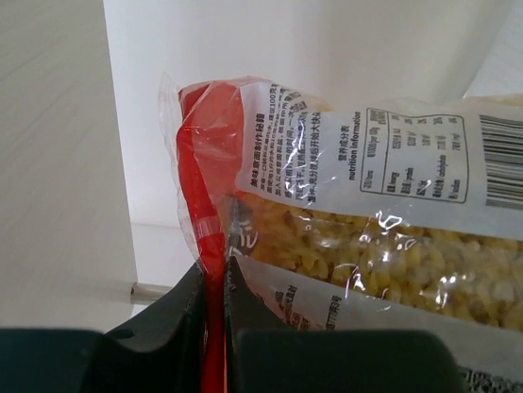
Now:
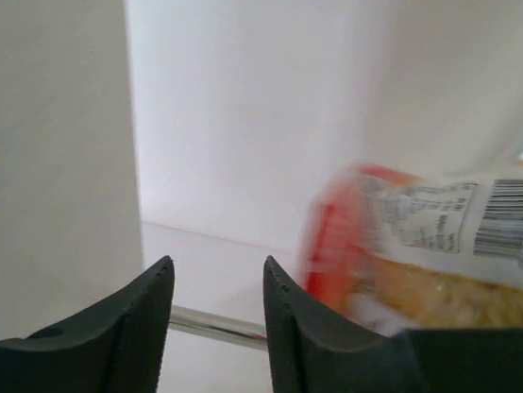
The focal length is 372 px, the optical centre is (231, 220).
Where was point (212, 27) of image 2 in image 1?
[173, 37]
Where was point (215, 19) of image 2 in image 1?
[174, 30]
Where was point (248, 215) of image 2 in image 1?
hidden
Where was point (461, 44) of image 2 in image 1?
[381, 37]
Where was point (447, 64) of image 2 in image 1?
[373, 54]
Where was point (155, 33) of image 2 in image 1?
[122, 46]
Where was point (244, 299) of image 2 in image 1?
hidden
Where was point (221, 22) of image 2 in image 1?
[180, 32]
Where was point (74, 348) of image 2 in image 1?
on the gripper
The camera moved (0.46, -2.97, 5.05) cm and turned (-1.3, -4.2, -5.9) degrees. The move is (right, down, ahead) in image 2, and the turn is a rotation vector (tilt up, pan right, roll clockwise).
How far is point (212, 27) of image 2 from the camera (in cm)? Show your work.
Same point in image 1: (173, 37)
Lens distortion: small
Without the rotation = (173, 37) rotated by (1.3, 4.2, 5.9) degrees = (220, 24)
Disparity in x = 220 - 212 = 8 px, too small to triangulate
Depth: about 35.1 cm
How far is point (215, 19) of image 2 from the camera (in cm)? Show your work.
Same point in image 1: (174, 30)
Lens distortion: small
Without the rotation = (174, 30) rotated by (1.3, 4.2, 5.9) degrees = (221, 17)
Disparity in x = 221 - 215 = 6 px, too small to triangulate
Depth: about 34.5 cm
